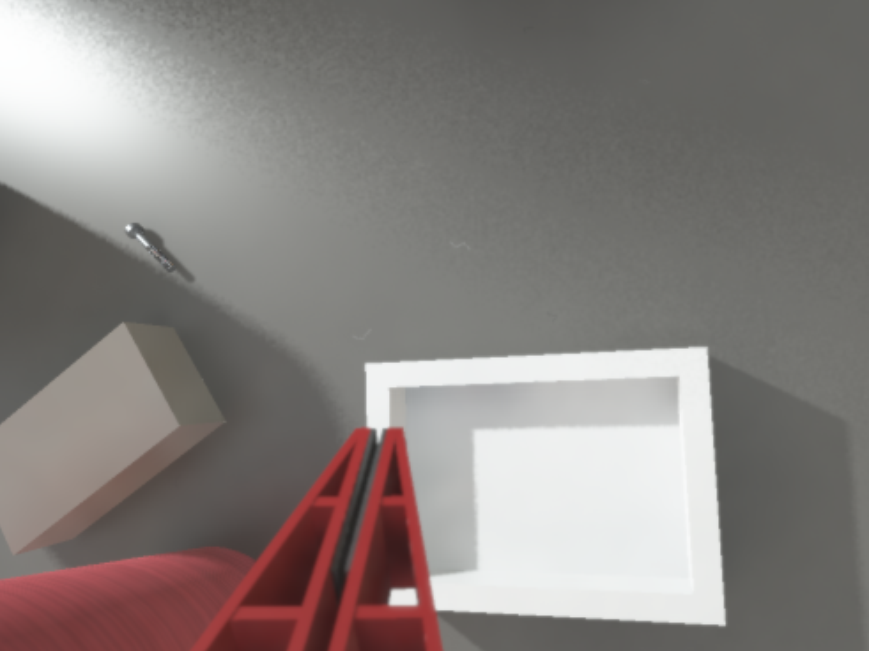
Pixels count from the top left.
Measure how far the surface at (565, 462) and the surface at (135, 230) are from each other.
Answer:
0.166 meters
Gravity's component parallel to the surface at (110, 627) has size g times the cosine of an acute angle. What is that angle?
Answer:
8°
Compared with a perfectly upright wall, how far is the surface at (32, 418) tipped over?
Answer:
90°
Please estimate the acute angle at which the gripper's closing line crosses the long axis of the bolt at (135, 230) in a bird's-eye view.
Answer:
42°
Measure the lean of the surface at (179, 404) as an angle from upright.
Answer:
1°
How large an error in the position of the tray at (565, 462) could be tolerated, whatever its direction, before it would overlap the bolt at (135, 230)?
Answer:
0.086 meters
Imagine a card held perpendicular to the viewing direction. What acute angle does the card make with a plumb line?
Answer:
70°
